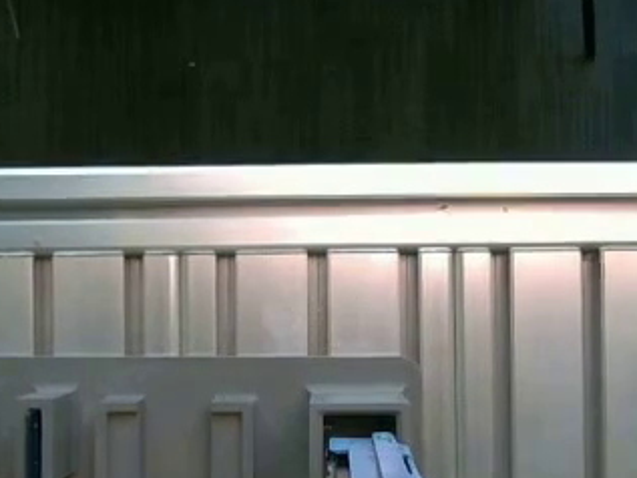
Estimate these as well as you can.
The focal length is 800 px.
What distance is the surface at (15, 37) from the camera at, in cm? 120
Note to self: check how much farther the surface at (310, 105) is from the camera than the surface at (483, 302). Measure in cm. 84
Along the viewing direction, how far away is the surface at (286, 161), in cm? 118
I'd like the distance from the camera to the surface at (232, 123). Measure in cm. 118
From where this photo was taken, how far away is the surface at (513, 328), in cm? 34
